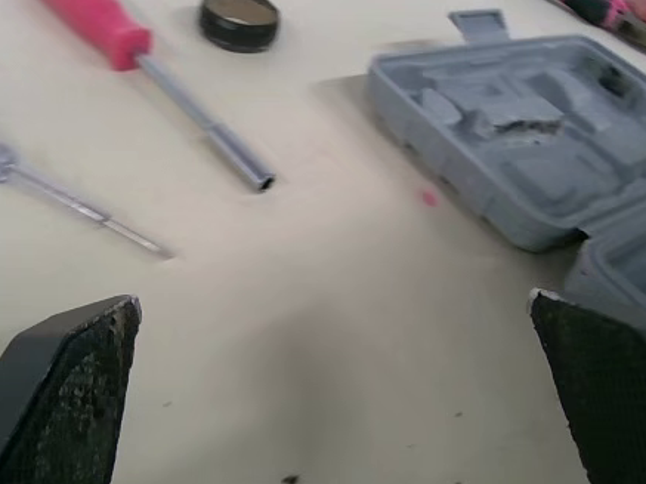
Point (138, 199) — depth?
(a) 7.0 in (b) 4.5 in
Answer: a
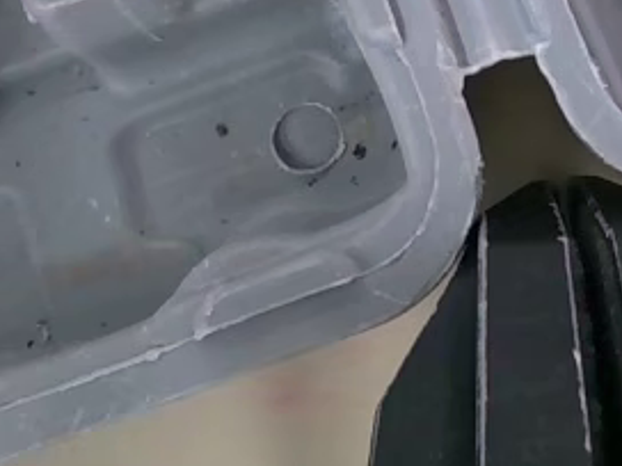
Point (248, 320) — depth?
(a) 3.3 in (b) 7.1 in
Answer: a
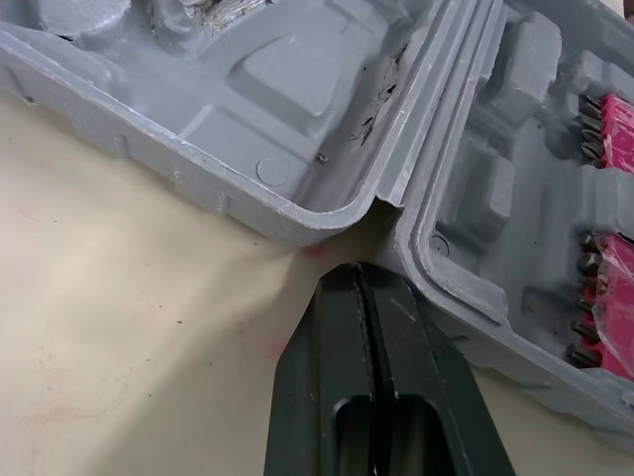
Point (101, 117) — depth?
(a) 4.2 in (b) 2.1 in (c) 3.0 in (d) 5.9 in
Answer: c
